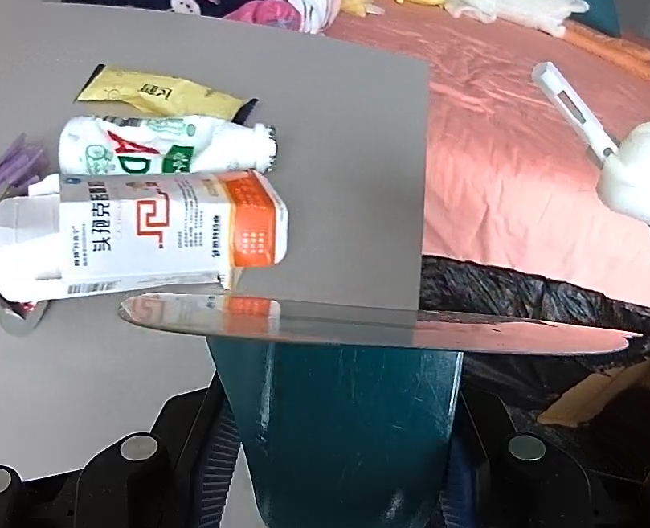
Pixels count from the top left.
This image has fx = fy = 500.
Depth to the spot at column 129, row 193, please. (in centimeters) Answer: 21.7 centimeters
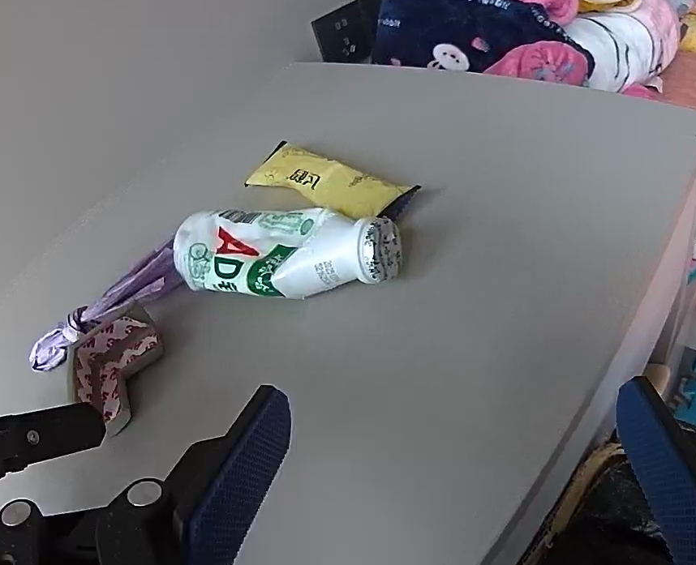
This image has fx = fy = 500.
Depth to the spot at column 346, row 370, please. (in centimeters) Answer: 22.4 centimeters
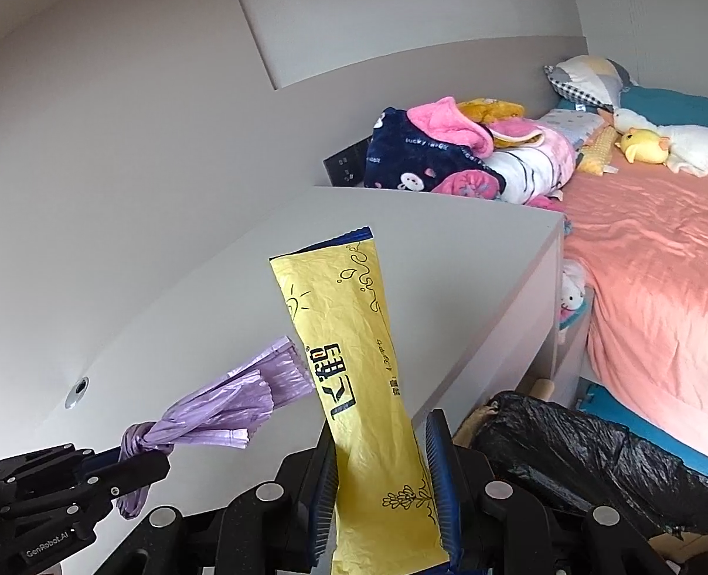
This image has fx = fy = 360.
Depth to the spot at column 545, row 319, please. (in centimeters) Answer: 40.4 centimeters
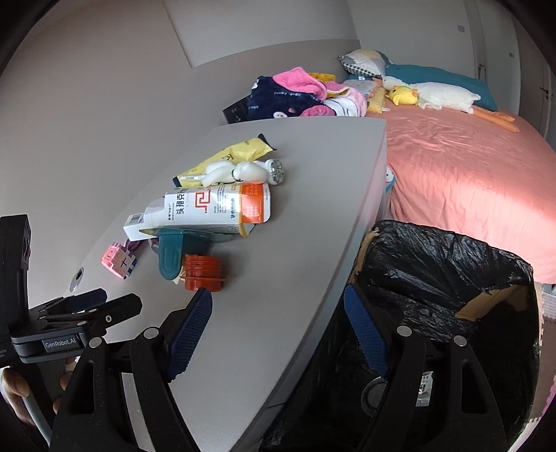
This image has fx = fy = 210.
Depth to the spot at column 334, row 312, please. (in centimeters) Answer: 23.5 centimeters
